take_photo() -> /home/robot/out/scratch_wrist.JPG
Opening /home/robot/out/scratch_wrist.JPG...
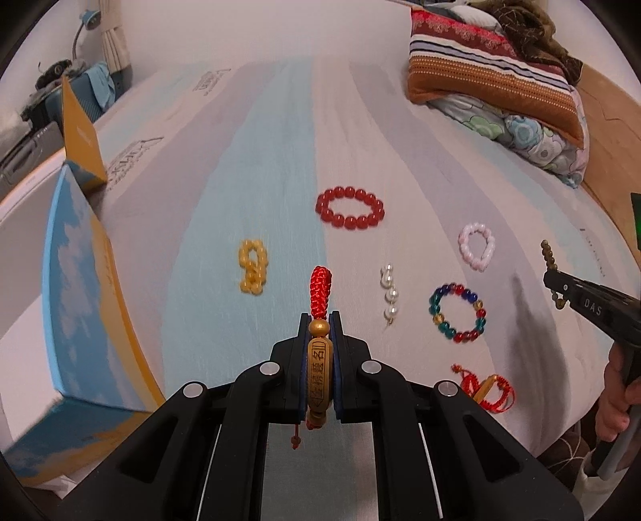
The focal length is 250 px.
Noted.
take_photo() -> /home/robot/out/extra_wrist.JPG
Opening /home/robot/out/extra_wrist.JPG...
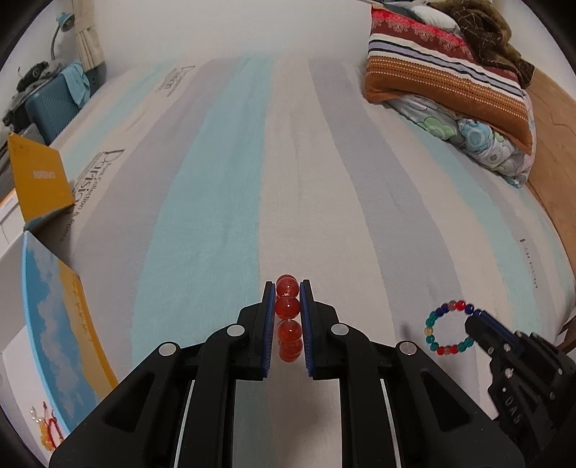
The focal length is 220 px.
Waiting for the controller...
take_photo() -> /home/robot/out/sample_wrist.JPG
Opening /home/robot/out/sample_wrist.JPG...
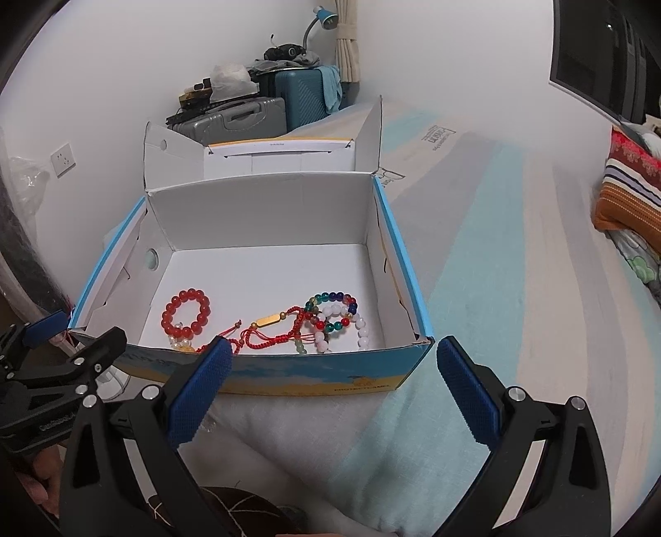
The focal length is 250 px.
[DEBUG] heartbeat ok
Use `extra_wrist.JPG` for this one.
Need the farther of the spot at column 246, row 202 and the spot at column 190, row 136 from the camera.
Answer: spot at column 190, row 136
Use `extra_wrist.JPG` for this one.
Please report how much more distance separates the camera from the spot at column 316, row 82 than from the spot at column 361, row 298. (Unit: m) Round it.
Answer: 0.40
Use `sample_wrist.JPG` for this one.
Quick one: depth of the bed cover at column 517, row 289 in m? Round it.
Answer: 0.33
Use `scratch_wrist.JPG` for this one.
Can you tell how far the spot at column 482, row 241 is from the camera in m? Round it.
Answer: 0.27
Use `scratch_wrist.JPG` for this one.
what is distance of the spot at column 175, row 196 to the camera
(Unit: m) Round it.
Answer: 0.27
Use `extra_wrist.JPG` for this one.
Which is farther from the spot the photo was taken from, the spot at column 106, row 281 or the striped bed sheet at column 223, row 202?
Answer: striped bed sheet at column 223, row 202
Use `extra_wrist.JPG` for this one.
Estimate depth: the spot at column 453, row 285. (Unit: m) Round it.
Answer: 0.26
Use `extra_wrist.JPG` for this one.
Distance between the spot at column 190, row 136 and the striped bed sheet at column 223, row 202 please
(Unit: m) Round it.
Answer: 0.22
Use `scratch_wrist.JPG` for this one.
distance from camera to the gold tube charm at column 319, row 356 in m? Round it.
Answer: 0.09
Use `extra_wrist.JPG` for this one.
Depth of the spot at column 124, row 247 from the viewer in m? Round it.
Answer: 0.24
